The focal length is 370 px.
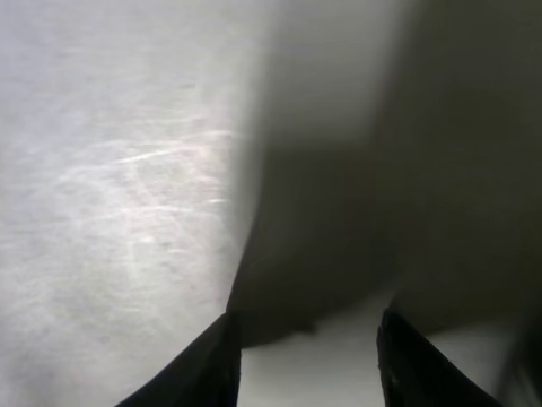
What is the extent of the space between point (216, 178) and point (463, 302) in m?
0.07

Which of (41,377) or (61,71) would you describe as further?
(41,377)

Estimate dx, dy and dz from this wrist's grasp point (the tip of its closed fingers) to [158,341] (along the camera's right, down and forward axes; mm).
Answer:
(-38, 2, 4)

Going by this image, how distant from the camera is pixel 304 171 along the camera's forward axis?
7.9 cm

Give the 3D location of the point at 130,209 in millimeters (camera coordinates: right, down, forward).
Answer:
(-31, 1, 85)

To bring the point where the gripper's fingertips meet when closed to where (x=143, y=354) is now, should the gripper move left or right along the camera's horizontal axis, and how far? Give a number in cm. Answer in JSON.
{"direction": "left", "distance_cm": 4.2}

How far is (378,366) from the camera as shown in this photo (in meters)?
0.09

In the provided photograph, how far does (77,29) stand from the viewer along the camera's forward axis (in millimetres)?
71

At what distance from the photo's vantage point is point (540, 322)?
90 mm

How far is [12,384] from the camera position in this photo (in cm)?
10.7

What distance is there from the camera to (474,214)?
0.08 meters

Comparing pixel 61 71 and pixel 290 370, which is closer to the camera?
pixel 61 71

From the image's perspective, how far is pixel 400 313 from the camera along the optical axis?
0.298 feet

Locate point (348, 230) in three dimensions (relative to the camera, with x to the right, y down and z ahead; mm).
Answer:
(18, 6, 83)

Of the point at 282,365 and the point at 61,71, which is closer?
the point at 61,71

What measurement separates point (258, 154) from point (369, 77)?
27 millimetres

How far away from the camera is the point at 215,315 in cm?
9.4

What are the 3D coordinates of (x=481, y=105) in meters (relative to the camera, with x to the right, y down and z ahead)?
(0.043, -0.020, 0.071)

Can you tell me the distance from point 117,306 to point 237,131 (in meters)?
0.06

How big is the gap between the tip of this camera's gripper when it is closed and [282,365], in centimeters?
1.2

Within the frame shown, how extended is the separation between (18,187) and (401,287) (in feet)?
0.29

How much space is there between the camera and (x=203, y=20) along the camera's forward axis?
6.9 cm

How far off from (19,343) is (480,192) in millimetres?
121
